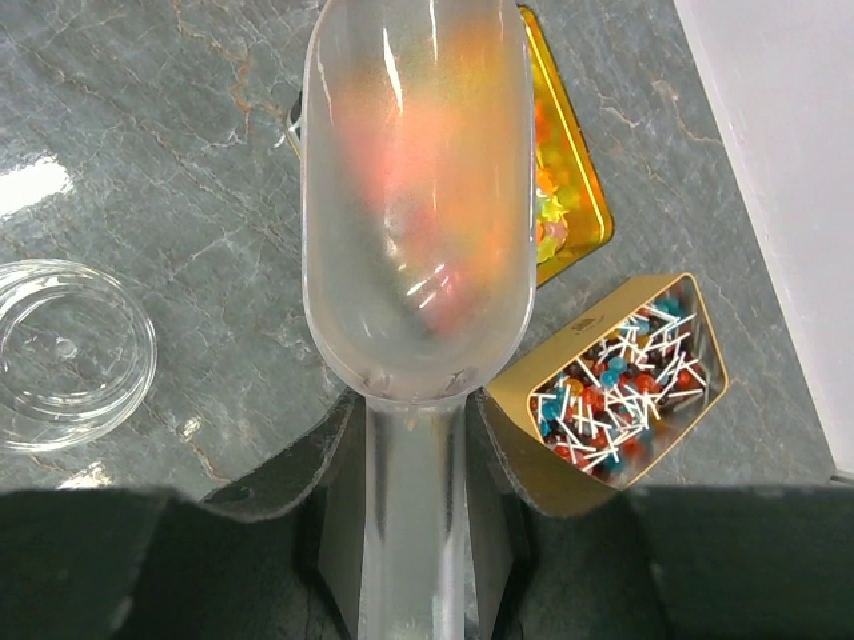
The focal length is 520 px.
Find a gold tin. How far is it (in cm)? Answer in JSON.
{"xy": [579, 490], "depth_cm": 7.3}
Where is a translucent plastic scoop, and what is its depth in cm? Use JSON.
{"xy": [419, 246], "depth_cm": 12.5}
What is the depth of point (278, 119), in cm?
31.6
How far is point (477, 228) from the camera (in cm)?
12.8
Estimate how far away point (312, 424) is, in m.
0.329
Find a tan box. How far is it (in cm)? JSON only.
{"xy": [514, 390], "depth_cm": 36.0}
